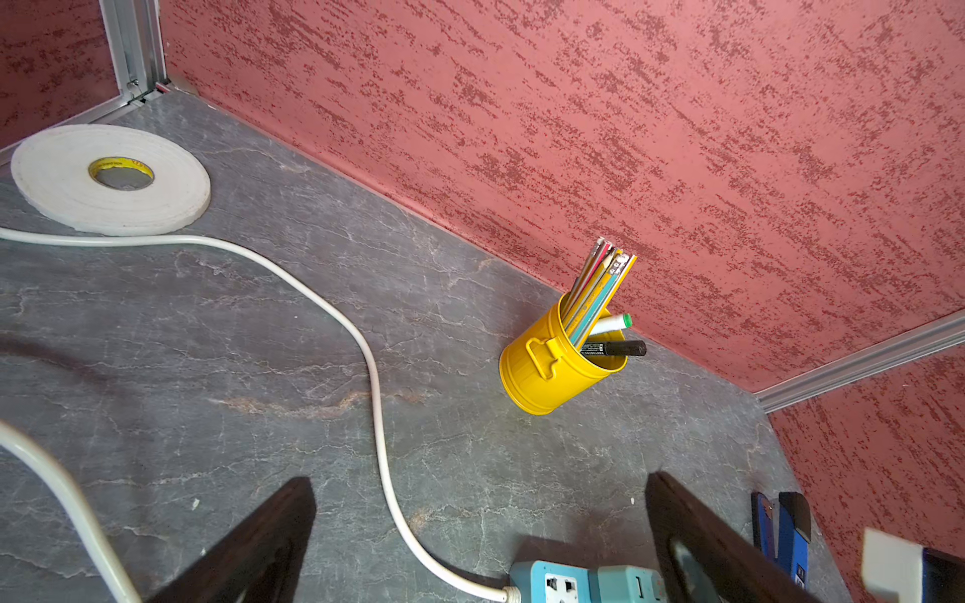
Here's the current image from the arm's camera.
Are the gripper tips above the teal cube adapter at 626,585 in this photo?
yes
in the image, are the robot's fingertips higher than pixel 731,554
yes
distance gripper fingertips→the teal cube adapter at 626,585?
26.0 centimeters
